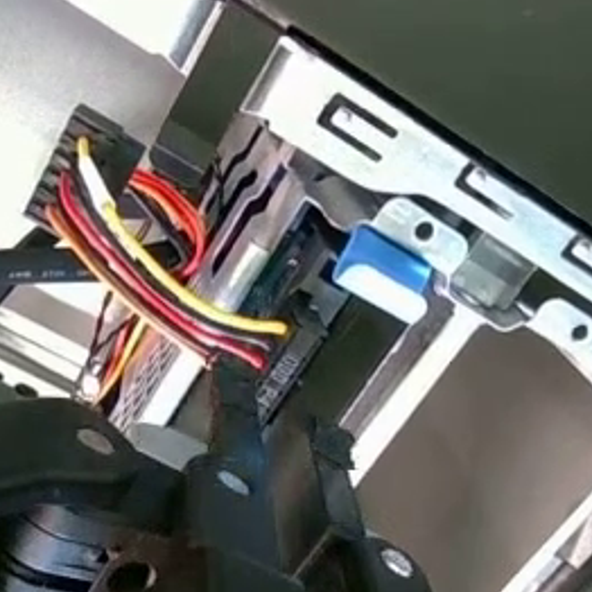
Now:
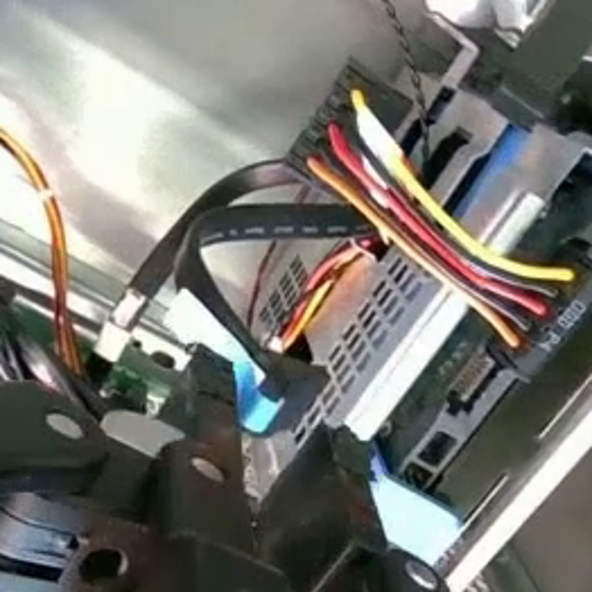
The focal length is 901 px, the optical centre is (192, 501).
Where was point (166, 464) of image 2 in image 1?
on the gripper
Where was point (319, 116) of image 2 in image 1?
[56, 161]
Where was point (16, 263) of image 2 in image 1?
out of view
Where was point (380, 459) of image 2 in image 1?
hidden
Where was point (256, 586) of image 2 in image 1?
on the gripper
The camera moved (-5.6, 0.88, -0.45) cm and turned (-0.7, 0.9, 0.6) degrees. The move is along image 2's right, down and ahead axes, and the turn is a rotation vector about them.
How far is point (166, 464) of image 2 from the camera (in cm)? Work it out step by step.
Match in image 1: it moves with the camera, so can't triangulate
Depth ≈ 11.9 cm
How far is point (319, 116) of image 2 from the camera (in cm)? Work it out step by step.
Match in image 1: (56, 161)
Lens distortion: small
Corrected for the turn = (56, 161) rotated by (0.7, -0.9, -0.6) degrees = (37, 149)
Parallax in x = 37 - 319 = -282 px
Pixels from centre = 37 - 192 = -155 px
Depth = (focal length · move right - pixels from centre · move ahead) / parallax = (901 · (-5.6) - (-155) · (-0.45)) / (-282) = (-5045.6 - 69.75) / (-282) = -5115.35 / (-282) = 18.1 cm
